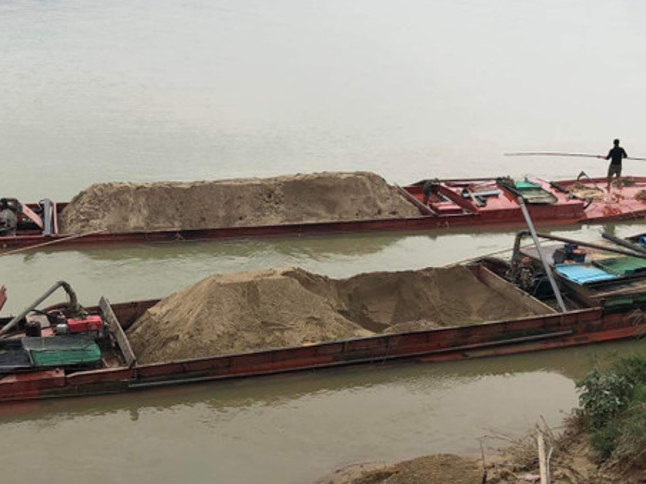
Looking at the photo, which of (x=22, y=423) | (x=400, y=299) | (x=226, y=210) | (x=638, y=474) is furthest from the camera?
(x=226, y=210)

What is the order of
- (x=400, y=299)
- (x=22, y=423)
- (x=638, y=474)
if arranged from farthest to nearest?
(x=400, y=299) > (x=22, y=423) > (x=638, y=474)

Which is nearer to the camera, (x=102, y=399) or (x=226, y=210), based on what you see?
(x=102, y=399)

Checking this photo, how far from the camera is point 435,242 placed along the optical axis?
23.9 metres

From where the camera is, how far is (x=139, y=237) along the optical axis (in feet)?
71.9

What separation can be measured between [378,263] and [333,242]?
1376 millimetres

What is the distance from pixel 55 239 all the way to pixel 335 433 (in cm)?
931

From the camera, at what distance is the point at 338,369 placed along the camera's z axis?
1635cm

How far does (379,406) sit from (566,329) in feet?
13.1

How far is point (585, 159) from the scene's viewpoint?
31.6 meters

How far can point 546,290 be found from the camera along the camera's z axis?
18.8 meters

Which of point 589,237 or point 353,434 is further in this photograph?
point 589,237

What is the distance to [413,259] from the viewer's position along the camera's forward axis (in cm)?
2297

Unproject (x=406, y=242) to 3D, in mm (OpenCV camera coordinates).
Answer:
(2082, -9, 23895)

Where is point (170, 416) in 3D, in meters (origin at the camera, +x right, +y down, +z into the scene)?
(-2.47, 2.81, 15.21)

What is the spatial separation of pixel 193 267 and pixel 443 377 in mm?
6972

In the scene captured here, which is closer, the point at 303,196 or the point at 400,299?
the point at 400,299

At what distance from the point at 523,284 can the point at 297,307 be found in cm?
474

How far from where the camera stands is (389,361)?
16.7 metres

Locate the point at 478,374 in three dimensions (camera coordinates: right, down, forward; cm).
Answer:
(275, 236, 1718)

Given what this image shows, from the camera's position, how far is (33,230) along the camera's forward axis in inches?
849

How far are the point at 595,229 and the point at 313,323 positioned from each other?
36.5 ft

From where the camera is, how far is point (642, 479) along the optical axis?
38.1 feet
